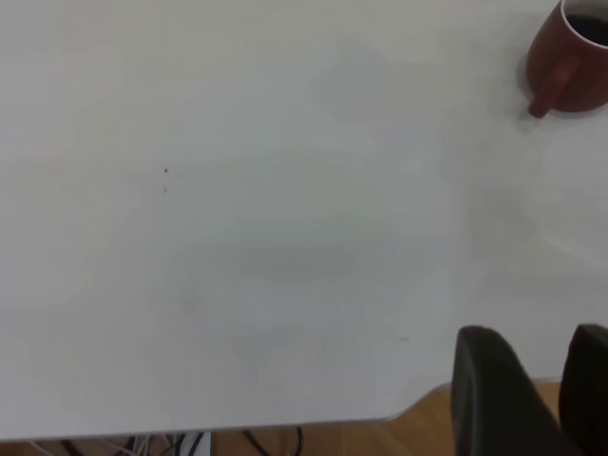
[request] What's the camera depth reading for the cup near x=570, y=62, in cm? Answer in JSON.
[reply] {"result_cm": 51.4}
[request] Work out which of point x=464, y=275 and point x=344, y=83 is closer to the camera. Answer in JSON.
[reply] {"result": "point x=464, y=275"}
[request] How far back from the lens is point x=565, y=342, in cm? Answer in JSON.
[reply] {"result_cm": 47.2}
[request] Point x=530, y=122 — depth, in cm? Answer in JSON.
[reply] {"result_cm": 56.9}
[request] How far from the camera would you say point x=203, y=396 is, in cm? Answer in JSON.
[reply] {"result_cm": 45.0}
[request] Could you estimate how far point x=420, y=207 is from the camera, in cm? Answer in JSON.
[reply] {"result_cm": 52.6}
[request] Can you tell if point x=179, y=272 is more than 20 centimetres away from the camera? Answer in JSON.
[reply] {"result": true}
